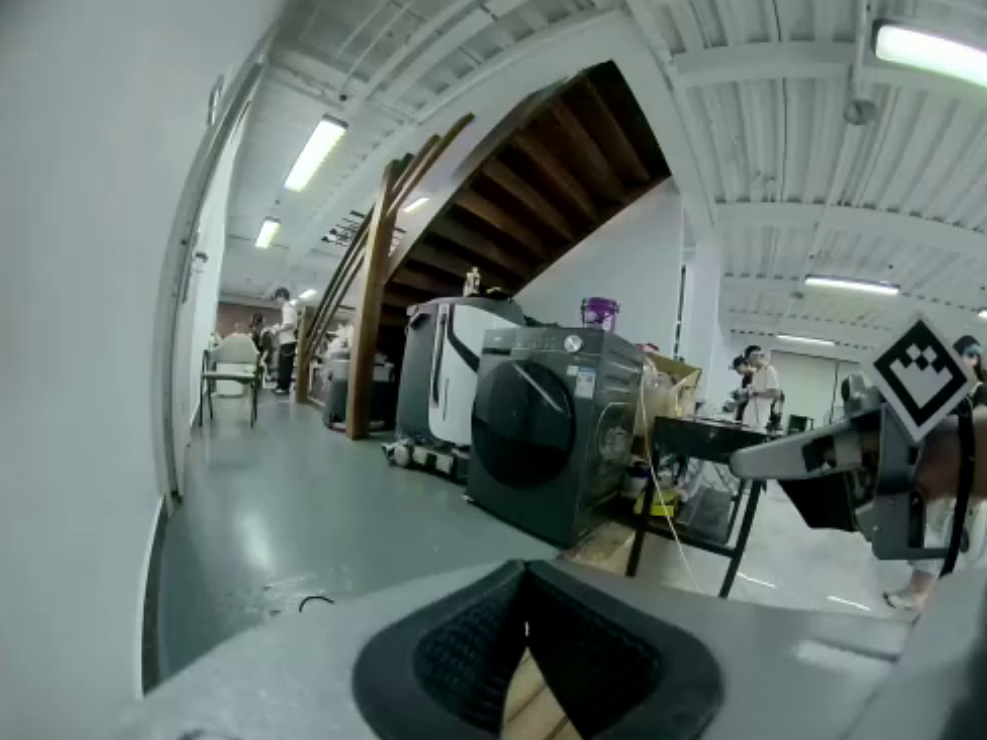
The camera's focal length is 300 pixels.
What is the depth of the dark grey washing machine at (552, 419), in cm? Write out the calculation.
Real size ≈ 81.8 cm
Edge pixels: (536, 535), (566, 329)
Apparent size = √((566 - 536)² + (535 - 329)²) = 208 px
Distance from the camera = focal length · real size / apparent size = 300 · 81.8 / 208 = 118.0 cm
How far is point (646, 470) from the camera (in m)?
1.704
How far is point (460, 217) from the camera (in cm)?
200.1
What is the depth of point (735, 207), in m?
2.197
